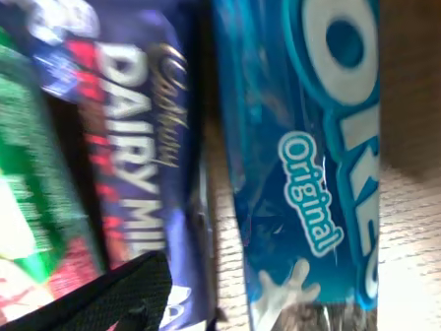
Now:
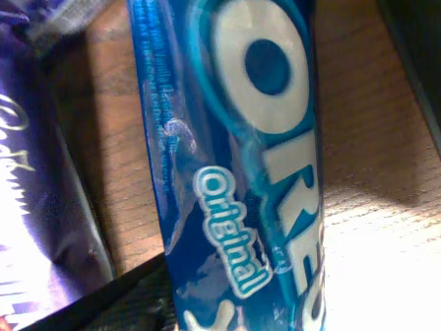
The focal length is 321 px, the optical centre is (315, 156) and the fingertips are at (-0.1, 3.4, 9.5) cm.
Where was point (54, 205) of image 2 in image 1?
[192, 163]
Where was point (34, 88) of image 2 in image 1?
[196, 51]
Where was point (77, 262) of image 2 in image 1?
[196, 219]
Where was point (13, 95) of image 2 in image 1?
[186, 53]
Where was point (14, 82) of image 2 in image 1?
[187, 40]
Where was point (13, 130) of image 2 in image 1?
[181, 88]
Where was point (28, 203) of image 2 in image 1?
[178, 158]
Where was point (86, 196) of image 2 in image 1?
[203, 161]
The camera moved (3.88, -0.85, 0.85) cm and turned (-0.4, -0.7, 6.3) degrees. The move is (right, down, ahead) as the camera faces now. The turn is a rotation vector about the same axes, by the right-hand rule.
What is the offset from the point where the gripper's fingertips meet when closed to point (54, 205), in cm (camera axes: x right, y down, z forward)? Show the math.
Match in image 1: (192, 163)
Lens distortion: small
Corrected for the turn = (192, 163) rotated by (0.4, 0.7, -6.3) degrees = (198, 174)
Parallax in x = 198 - 54 = 144 px
Pixels from centre = 198 - 315 = -117 px
Depth = (focal length × move right - pixels from centre × move ahead) / parallax = (321 × 3.88 - (-117) × 0.85) / 144 = (1245.48 - (-99.45)) / 144 = 1344.93 / 144 = 9.3 cm
Right of the camera = (x - centre x) × depth / focal length = (54 - 315) × 9.3 / 321 = -7.6 cm
Down from the camera = (y - centre y) × depth / focal length = (205 - 156) × 9.3 / 321 = 1.4 cm
Offset = (right, down, depth) - fingertips = (-7.6, 1.4, 9.3) - (-0.1, 3.4, 9.5) = (-7.5, -2.0, -0.2) cm
Is that point where the fingertips would close? no
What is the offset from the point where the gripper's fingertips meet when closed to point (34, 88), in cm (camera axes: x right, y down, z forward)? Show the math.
Match in image 1: (196, 51)
Lens distortion: small
Corrected for the turn = (196, 51) rotated by (0.4, 0.7, -6.3) degrees = (189, 62)
Parallax in x = 189 - 34 = 155 px
Pixels from centre = 189 - 315 = -126 px
Depth = (focal length × move right - pixels from centre × move ahead) / parallax = (321 × 3.88 - (-126) × 0.85) / 155 = (1245.48 - (-107.1)) / 155 = 1352.58 / 155 = 8.7 cm
Right of the camera = (x - centre x) × depth / focal length = (34 - 315) × 8.7 / 321 = -7.6 cm
Down from the camera = (y - centre y) × depth / focal length = (88 - 156) × 8.7 / 321 = -1.8 cm
Offset = (right, down, depth) - fingertips = (-7.6, -1.8, 8.7) - (-0.1, 3.4, 9.5) = (-7.5, -5.2, -0.8) cm
Is that point where the fingertips would close? no
